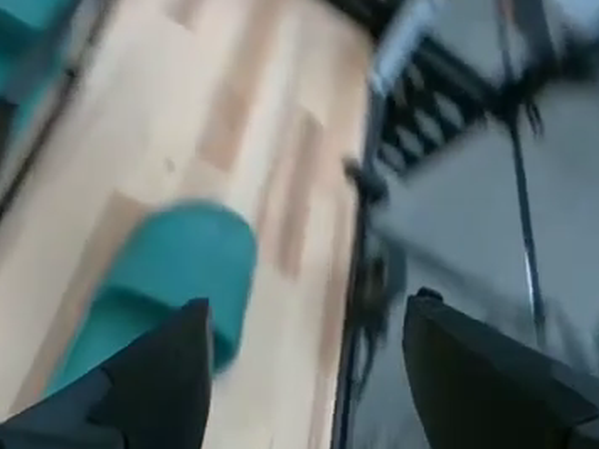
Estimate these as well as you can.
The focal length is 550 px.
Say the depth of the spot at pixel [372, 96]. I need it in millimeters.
719

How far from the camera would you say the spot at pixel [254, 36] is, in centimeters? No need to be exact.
63

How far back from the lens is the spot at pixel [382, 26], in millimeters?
780

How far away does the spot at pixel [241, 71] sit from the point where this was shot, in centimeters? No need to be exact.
59

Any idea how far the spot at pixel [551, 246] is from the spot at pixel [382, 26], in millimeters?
2410

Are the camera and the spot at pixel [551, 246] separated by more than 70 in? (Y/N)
Y

